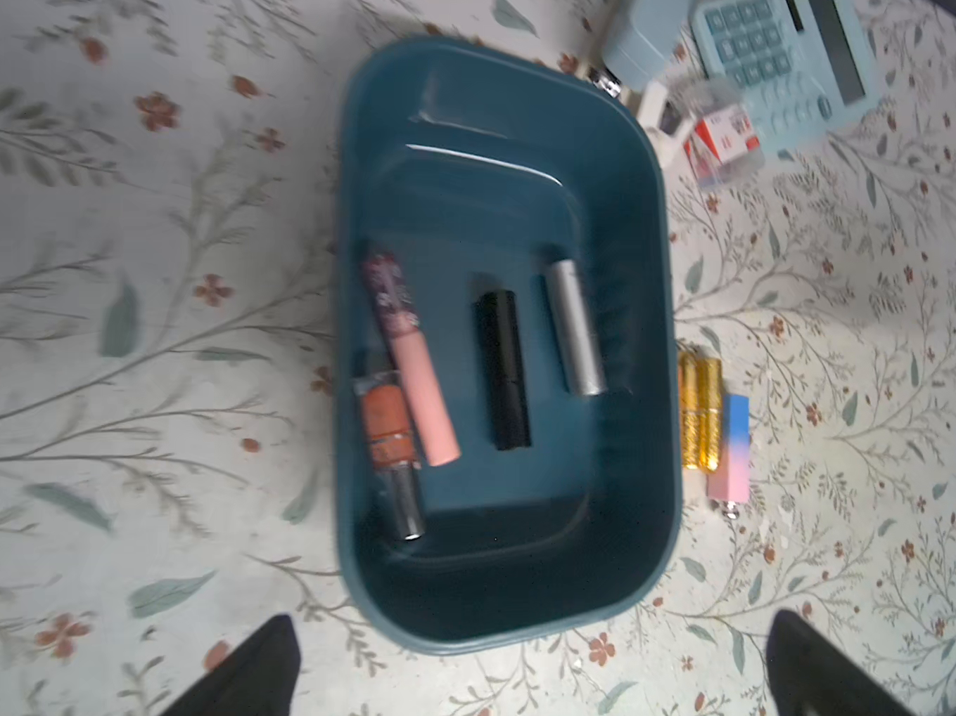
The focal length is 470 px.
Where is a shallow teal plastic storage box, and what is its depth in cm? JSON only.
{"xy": [498, 168], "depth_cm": 28.1}
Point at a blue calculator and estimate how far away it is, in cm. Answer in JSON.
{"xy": [779, 36], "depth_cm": 38.4}
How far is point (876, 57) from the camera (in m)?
0.488
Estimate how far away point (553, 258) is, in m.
0.293
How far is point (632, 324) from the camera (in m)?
0.268
